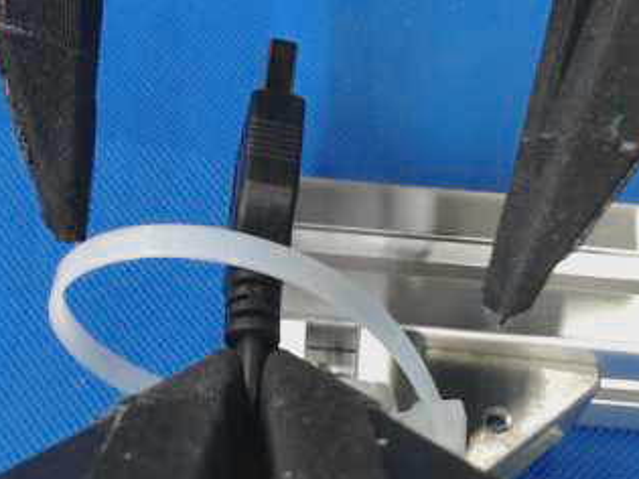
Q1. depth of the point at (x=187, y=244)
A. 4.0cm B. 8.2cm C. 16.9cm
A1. C.

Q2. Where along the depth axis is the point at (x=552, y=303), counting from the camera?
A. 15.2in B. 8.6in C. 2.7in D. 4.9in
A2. B.

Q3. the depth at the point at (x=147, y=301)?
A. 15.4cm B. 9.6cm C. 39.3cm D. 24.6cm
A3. D.

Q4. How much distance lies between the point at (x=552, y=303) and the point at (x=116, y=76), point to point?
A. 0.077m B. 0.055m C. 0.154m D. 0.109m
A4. D.

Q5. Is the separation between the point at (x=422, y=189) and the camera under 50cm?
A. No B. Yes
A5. B.

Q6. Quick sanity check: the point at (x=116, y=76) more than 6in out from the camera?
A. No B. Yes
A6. B.

